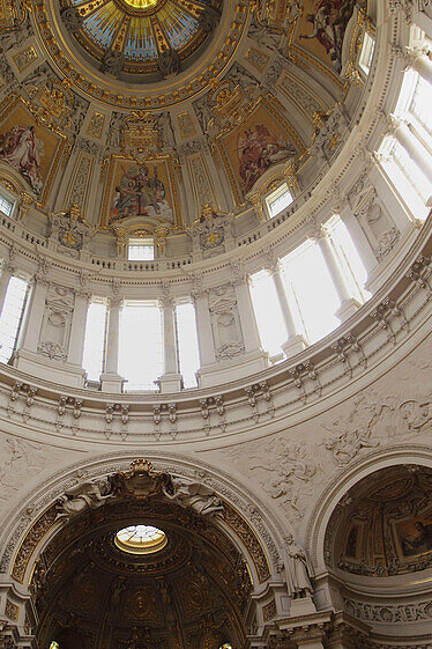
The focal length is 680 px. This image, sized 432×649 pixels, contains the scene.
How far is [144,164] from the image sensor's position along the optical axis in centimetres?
2978

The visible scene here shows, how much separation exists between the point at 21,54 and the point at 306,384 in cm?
1751

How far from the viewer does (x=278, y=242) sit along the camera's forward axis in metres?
25.2

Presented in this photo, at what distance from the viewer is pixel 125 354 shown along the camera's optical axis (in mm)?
23742

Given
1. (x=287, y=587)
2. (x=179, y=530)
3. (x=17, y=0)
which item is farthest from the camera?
(x=17, y=0)

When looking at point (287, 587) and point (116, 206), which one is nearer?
point (287, 587)

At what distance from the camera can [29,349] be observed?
2161cm

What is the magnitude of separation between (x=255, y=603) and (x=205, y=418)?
586 centimetres

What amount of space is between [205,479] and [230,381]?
357cm

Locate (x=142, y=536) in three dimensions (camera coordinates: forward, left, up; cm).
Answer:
(2155, 239, -691)

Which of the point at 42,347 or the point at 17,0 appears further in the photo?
the point at 17,0

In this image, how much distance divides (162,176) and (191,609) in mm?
17610

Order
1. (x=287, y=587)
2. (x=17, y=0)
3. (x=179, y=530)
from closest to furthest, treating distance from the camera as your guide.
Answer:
1. (x=287, y=587)
2. (x=179, y=530)
3. (x=17, y=0)

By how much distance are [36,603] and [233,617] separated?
6185mm

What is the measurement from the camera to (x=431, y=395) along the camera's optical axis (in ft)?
56.0

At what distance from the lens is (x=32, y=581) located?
1693 centimetres

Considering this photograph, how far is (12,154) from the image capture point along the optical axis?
2666cm

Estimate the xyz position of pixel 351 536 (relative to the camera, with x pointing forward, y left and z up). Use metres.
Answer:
(17.97, -3.57, -5.62)

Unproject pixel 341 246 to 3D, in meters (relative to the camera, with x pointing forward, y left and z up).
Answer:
(22.95, -4.02, 2.45)

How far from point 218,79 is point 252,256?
336 inches

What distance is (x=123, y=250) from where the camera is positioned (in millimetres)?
27474

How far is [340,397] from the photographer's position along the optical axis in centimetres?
1905

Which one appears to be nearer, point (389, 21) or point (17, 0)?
point (389, 21)
